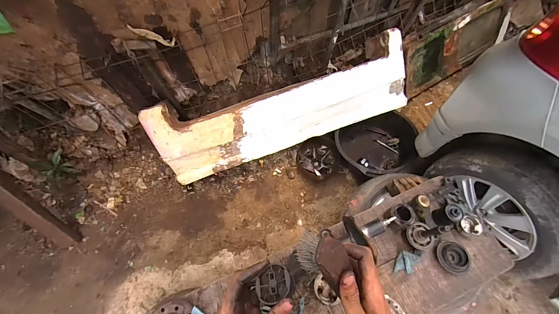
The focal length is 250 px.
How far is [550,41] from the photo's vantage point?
0.781 m

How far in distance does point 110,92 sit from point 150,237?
723mm

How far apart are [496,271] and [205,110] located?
1430mm

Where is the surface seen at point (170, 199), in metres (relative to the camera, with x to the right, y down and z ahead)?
(-0.596, 0.231, 1.388)

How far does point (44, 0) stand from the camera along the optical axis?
2.453 ft

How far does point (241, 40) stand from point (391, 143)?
101.9 centimetres

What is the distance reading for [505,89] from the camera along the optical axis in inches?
35.05

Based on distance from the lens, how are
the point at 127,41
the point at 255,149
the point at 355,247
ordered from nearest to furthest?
the point at 355,247, the point at 127,41, the point at 255,149

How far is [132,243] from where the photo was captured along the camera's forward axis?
4.195 feet

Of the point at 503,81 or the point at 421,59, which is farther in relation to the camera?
the point at 421,59

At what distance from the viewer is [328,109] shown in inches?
53.18

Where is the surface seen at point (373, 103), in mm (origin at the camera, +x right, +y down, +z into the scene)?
(513, -294, 1384)

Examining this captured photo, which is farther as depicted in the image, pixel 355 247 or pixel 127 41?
pixel 127 41

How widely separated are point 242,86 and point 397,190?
99.3cm

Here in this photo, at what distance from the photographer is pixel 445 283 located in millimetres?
779

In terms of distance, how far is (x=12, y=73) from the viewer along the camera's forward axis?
885 mm

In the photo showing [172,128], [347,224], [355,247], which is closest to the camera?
[355,247]

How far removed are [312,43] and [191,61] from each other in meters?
0.723

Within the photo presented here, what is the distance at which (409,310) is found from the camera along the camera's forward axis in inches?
29.50

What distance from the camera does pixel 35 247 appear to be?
4.218 feet

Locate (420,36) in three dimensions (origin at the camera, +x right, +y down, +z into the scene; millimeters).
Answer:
(822, -705, 1476)

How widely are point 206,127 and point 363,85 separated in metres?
0.836

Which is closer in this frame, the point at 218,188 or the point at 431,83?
the point at 218,188
